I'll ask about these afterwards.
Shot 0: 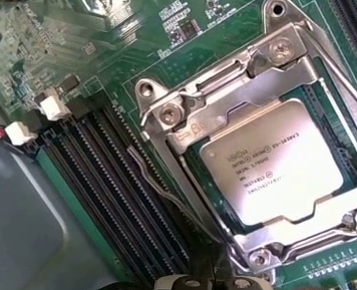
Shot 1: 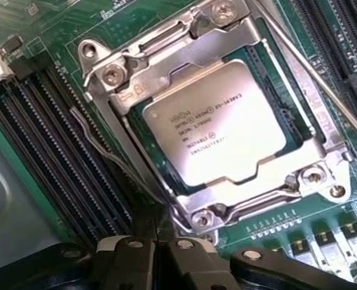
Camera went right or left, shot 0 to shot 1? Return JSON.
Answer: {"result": "right"}
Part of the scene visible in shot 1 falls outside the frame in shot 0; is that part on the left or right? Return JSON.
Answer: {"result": "right"}
